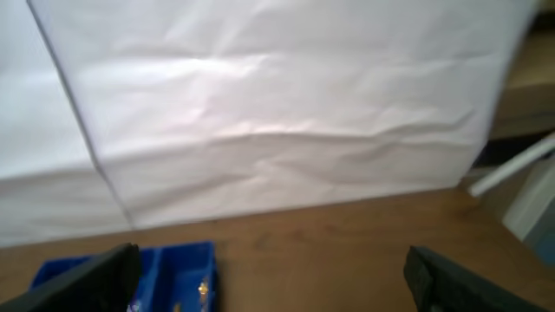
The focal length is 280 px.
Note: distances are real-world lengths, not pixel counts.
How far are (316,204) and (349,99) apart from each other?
0.886 feet

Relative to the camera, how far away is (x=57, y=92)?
0.448 m

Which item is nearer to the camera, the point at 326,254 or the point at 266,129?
the point at 266,129

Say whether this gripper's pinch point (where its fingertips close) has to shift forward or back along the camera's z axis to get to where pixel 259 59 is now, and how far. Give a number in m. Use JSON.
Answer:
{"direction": "forward", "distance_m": 0.372}

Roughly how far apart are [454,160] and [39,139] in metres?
0.848

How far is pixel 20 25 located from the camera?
394 mm

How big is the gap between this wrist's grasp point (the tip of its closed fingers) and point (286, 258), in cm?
50.5

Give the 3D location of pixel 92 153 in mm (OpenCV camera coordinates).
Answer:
(-333, -9, 512)

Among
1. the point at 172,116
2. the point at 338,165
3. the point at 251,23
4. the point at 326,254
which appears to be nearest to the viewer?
the point at 251,23

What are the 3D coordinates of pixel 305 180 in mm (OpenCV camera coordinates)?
(66, 48, 629)

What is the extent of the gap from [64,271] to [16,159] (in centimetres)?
21.7

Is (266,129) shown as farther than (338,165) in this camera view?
No

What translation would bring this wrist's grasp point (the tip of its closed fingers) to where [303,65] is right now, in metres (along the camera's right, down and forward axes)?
(0.046, -0.191, 0.388)

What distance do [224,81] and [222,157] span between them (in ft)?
0.485

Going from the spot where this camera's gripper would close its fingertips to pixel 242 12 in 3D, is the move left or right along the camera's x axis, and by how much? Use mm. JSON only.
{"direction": "left", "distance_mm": 51}

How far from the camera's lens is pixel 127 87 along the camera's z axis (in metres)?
0.463

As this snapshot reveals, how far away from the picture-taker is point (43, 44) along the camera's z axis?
1.345 feet

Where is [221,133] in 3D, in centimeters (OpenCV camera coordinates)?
(-10.1, -4.8, 52.9)

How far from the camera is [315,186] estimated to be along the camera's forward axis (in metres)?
0.646

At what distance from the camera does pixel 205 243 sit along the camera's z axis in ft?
1.679

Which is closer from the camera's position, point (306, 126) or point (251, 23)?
point (251, 23)

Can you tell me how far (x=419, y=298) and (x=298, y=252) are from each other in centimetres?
51.3

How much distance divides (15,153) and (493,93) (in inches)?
35.69

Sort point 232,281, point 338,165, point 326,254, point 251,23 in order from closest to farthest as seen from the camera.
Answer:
point 251,23
point 232,281
point 326,254
point 338,165

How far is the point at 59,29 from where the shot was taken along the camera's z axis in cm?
40.6

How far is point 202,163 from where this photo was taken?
0.551m

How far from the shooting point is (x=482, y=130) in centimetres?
61.2
